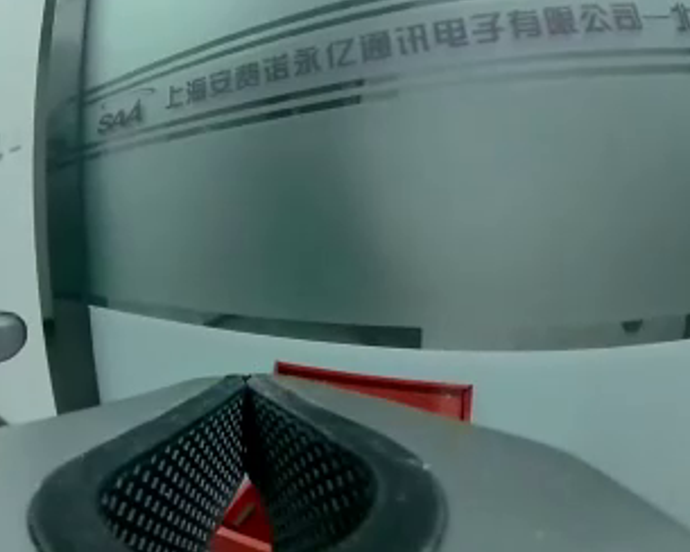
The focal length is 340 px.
measured depth of the spot at (30, 102)	67.3 centimeters
measured depth of the spot at (437, 304)	59.5 centimeters
measured depth of the spot at (555, 102)	49.5 centimeters
